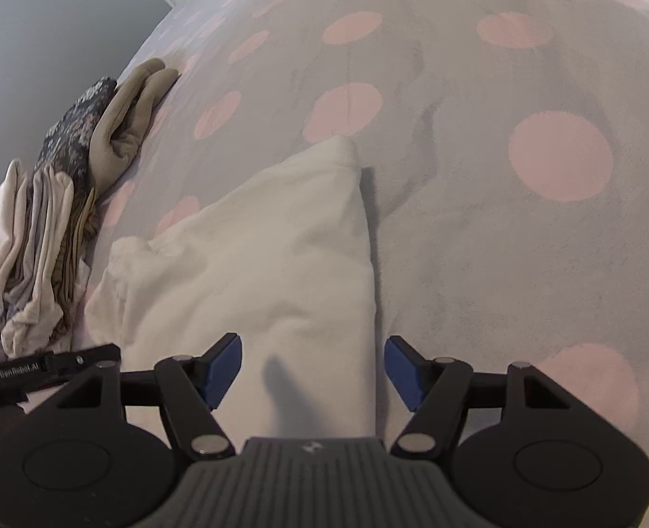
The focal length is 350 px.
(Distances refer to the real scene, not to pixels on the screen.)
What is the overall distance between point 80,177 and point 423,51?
18.53 inches

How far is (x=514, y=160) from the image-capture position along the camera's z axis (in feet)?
0.623

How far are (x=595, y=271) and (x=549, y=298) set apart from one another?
32mm

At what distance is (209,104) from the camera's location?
41.1cm

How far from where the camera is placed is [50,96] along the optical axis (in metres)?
1.238

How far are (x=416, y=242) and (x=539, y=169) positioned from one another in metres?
0.092

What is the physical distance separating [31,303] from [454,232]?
1.388 ft

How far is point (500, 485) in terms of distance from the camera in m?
0.044

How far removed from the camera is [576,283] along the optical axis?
15.2cm

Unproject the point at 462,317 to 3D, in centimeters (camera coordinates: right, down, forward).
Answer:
(7.4, 2.9, 17.7)

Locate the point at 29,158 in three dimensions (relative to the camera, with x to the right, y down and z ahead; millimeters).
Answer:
(-1412, -502, 1187)

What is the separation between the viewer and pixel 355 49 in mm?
310

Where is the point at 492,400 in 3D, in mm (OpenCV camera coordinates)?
(45, 37, 82)

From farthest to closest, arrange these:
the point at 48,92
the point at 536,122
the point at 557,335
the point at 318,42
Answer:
the point at 48,92
the point at 318,42
the point at 536,122
the point at 557,335

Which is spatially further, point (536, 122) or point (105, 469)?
point (536, 122)

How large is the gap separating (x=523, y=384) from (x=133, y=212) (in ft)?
1.427

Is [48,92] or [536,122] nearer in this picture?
[536,122]

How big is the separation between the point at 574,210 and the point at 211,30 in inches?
29.10

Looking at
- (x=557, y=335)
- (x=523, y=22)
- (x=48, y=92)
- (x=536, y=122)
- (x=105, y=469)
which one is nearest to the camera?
(x=105, y=469)

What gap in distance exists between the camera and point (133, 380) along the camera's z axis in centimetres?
8.1

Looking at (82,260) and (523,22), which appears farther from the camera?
(82,260)

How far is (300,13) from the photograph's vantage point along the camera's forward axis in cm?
42.2

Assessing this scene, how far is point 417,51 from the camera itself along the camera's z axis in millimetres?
266
